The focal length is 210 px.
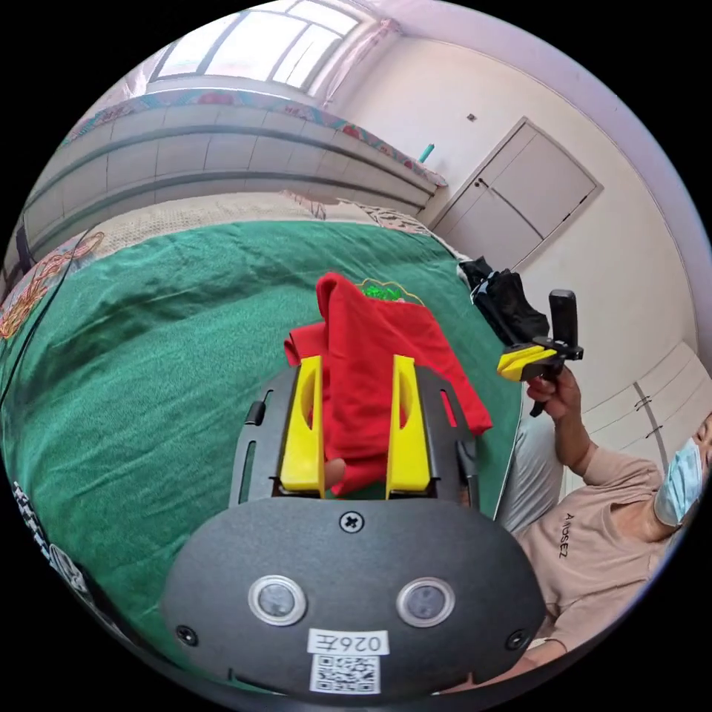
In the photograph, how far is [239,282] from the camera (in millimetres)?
355

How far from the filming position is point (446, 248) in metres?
1.203

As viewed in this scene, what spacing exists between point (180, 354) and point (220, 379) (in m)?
0.080

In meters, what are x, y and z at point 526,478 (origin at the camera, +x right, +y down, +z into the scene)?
(0.538, 0.369, 0.488)

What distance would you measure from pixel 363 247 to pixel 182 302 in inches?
21.98

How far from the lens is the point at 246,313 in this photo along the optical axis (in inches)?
13.29

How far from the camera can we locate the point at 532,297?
238.2 cm

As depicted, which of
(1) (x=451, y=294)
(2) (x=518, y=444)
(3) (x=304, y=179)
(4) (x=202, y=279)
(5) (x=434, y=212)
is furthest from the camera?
(5) (x=434, y=212)

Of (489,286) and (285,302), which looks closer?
(285,302)

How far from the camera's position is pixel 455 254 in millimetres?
1216

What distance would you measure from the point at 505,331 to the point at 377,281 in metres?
0.727

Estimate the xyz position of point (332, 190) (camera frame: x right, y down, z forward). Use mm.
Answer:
(-234, -1530, 1470)

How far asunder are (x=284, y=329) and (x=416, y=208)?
3.313 meters

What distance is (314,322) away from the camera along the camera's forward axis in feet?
1.296

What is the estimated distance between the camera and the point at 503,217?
6.805 ft

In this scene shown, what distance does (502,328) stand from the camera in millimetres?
883

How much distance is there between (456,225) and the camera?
8.262ft

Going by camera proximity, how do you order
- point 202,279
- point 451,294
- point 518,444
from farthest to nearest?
point 451,294 → point 518,444 → point 202,279

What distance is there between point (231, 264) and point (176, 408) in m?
0.299

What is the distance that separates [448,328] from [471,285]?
1.809 ft

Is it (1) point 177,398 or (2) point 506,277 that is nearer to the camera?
(1) point 177,398

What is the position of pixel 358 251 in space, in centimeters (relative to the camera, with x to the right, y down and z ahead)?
(-0.2, -35.6, 61.4)

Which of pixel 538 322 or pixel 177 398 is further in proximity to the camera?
pixel 538 322
